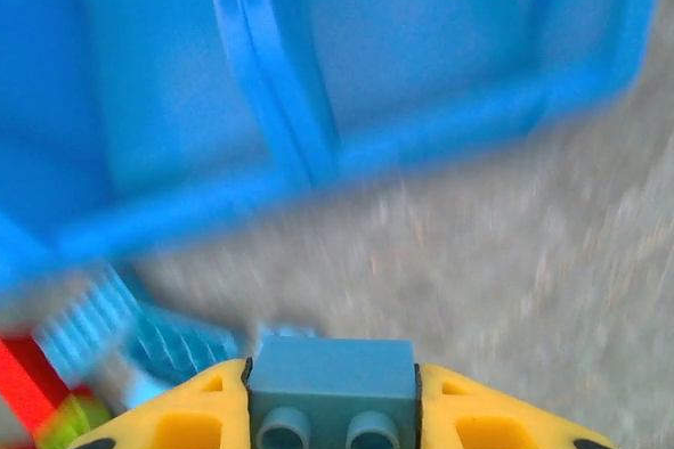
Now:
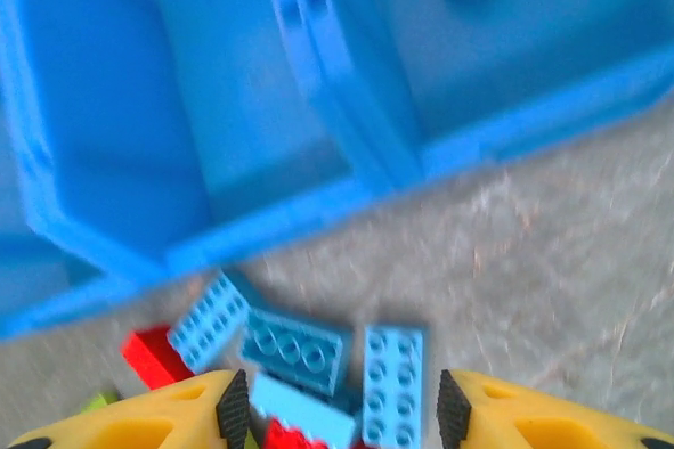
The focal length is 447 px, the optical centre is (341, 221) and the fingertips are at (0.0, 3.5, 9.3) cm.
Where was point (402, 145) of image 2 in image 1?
[320, 138]
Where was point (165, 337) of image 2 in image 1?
[35, 343]
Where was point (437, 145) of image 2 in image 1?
[351, 144]
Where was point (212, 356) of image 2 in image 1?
[92, 363]
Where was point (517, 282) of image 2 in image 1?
[408, 288]
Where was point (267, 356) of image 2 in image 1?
[154, 360]
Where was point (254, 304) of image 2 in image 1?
[145, 305]
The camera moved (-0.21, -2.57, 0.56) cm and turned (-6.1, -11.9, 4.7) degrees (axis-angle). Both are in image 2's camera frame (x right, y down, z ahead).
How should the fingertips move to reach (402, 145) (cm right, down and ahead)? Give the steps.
Same point in image 1: (320, 138)
Lens distortion: small
Without the rotation = (320, 138) rotated by (6.1, 11.9, -4.7) degrees = (405, 85)
Shift in y = 85 - 145 = -60 px
Pixels from centre = 85 - 221 = -136 px
Depth = (focal length · move down - pixels from centre · move ahead) / shift = (447 · (-2.57) - (-136) · 0.56) / (-60) = (-1148.79 - (-76.16)) / (-60) = -1072.63 / (-60) = 17.9 cm
Right of the camera = (x - centre x) · depth / focal length = (402 - 341) · 17.9 / 447 = 2.4 cm
Down from the camera = (y - centre y) · depth / focal length = (145 - 221) · 17.9 / 447 = -3.0 cm
Offset = (right, down, depth) - fingertips = (2.4, -3.0, 17.9) - (0.0, 3.5, 9.3) = (2.4, -6.5, 8.6) cm
Between the fingers? no
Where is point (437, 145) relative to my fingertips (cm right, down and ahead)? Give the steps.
Same point in image 1: (351, 144)
Lens distortion: small
Without the rotation = (351, 144) rotated by (6.1, 11.9, -4.7) degrees = (438, 87)
Shift in y = 87 - 145 = -58 px
Pixels from centre = 87 - 221 = -134 px
Depth = (focal length · move down - pixels from centre · move ahead) / shift = (447 · (-2.57) - (-134) · 0.56) / (-58) = (-1148.79 - (-75.04)) / (-58) = -1073.75 / (-58) = 18.5 cm
Right of the camera = (x - centre x) · depth / focal length = (437 - 341) · 18.5 / 447 = 4.0 cm
Down from the camera = (y - centre y) · depth / focal length = (145 - 221) · 18.5 / 447 = -3.1 cm
Offset = (right, down, depth) - fingertips = (4.0, -3.1, 18.5) - (0.0, 3.5, 9.3) = (4.0, -6.6, 9.2) cm
Between the fingers? no
